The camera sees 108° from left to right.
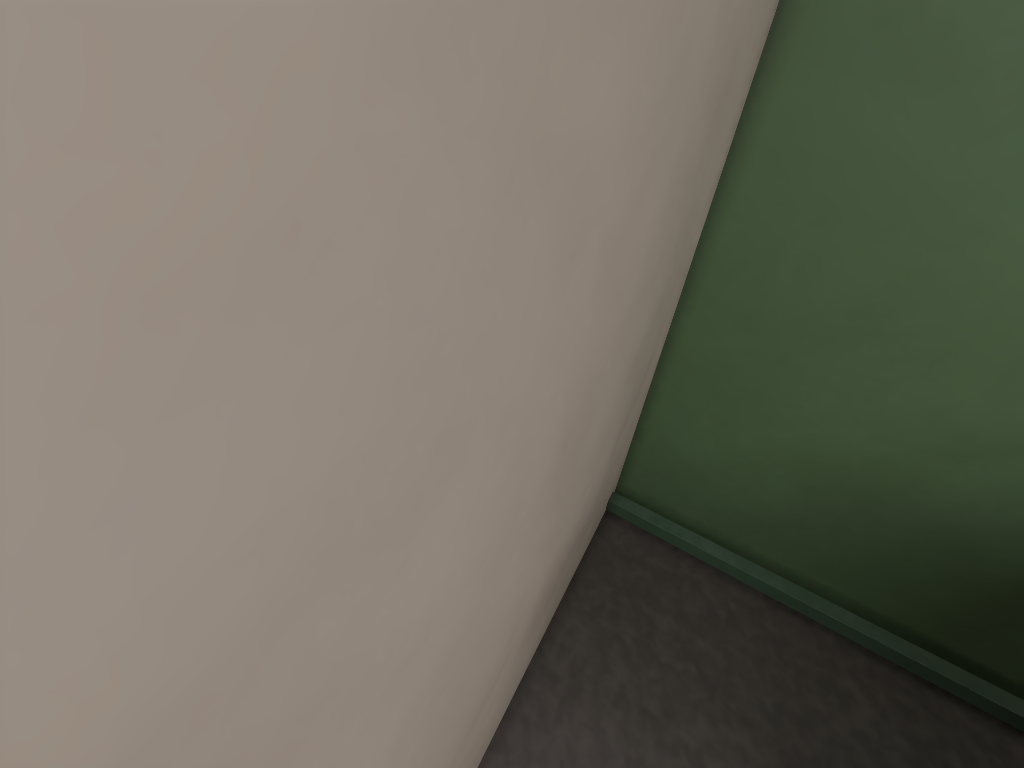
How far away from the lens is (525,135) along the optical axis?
6.72 inches

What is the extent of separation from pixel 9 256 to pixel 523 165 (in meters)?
0.167

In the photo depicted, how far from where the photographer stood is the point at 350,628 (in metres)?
0.200

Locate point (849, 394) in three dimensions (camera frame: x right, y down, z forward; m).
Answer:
(0.787, 0.024, 0.873)

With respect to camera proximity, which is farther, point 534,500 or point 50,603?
point 534,500

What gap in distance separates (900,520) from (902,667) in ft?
2.000

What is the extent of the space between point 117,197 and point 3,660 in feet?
0.341

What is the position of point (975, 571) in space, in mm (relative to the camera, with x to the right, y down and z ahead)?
(1185, 479, 958)

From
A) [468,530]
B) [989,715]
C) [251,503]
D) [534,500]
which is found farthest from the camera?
[989,715]

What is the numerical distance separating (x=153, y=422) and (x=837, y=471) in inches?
52.80

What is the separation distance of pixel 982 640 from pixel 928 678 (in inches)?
7.32

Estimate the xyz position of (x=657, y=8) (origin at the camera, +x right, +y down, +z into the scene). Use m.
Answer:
(0.092, -0.237, 0.237)

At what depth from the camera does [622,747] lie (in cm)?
106.3

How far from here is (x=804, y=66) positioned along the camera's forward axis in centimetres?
61.6

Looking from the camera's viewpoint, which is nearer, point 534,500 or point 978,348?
point 534,500

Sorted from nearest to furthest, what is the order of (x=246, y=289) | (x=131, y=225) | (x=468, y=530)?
(x=131, y=225)
(x=246, y=289)
(x=468, y=530)

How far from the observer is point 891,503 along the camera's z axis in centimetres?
97.3

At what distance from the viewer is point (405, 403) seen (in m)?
0.169

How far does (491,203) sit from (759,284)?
890 millimetres

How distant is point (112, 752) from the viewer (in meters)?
0.112

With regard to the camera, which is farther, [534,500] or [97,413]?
[534,500]

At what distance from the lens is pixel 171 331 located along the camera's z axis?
0.086 meters

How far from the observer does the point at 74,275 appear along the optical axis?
7.0 cm
